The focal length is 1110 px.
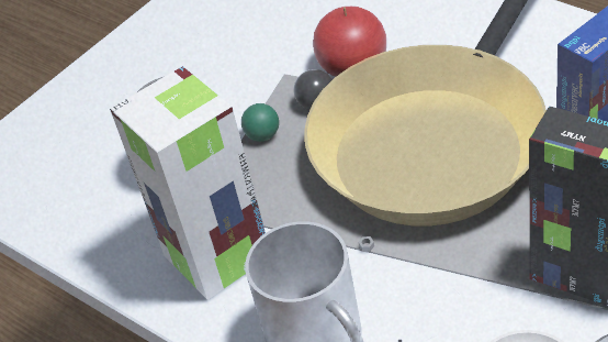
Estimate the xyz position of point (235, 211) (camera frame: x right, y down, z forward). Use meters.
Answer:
(-0.061, 0.036, 0.994)

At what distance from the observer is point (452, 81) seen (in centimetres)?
117.5

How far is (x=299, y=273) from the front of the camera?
99.3 centimetres

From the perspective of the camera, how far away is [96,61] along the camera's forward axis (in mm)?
1314

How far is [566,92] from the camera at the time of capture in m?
0.959

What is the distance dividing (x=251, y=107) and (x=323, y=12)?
216 millimetres

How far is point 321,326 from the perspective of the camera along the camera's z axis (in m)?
0.917

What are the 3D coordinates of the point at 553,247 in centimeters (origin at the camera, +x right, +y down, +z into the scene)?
(21.4, 6.6, 94.5)

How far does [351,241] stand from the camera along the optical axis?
105.8 cm

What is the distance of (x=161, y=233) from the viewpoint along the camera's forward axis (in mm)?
1037

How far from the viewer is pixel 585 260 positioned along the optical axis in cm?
93.3

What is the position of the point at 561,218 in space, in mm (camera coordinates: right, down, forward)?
(214, 39, 913)

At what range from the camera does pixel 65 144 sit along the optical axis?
121.9cm
